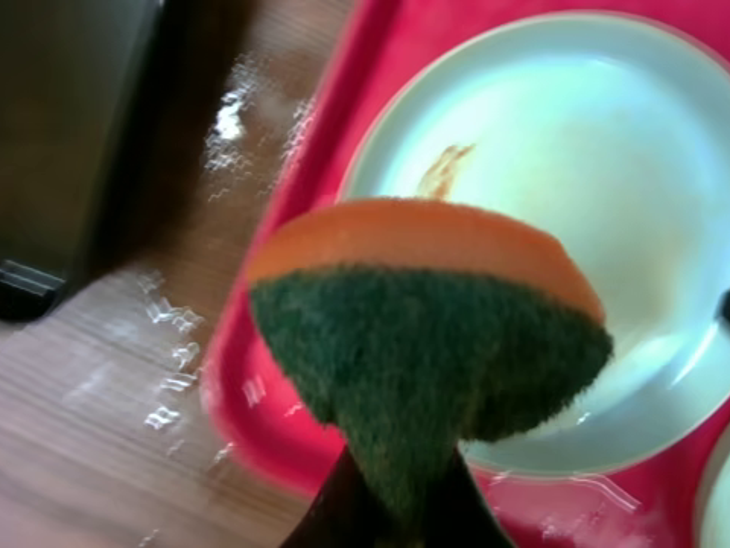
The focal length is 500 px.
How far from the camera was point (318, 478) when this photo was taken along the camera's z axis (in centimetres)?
22.8

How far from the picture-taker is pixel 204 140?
0.20 m

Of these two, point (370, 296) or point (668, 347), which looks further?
point (668, 347)

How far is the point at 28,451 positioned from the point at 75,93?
159 millimetres

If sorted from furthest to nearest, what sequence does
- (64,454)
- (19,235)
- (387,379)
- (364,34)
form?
(64,454), (19,235), (364,34), (387,379)

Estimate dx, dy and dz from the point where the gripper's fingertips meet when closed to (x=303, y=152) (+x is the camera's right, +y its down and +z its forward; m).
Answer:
(-0.030, -0.081, 0.100)

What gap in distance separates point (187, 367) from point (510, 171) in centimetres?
16.4

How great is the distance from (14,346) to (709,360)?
0.31 m

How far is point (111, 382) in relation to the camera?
0.744ft

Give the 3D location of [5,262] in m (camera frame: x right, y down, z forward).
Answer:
(-0.147, -0.005, 0.213)

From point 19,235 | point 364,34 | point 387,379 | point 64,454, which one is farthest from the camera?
point 64,454

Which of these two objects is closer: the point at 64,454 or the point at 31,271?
the point at 31,271

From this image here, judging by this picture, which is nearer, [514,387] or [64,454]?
[514,387]

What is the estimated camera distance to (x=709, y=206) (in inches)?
7.92

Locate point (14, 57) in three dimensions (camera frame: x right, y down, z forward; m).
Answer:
(-0.134, -0.083, 0.199)

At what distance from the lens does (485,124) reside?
0.652 feet

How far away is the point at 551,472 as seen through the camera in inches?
8.91

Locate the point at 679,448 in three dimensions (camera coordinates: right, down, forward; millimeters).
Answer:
(151, 84, 224)

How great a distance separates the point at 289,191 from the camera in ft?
0.65

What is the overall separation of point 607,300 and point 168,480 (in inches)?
8.56

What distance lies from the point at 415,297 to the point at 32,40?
207 mm

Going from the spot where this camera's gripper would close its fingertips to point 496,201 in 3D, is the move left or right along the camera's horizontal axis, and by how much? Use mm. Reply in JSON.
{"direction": "right", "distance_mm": 49}

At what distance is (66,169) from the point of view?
0.21 meters

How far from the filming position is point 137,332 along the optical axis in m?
0.22

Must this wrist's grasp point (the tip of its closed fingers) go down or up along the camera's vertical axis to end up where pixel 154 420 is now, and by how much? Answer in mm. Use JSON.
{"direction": "down", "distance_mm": 32}

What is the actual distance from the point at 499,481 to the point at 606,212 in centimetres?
13.4

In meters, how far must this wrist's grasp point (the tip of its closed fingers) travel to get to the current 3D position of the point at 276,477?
0.15
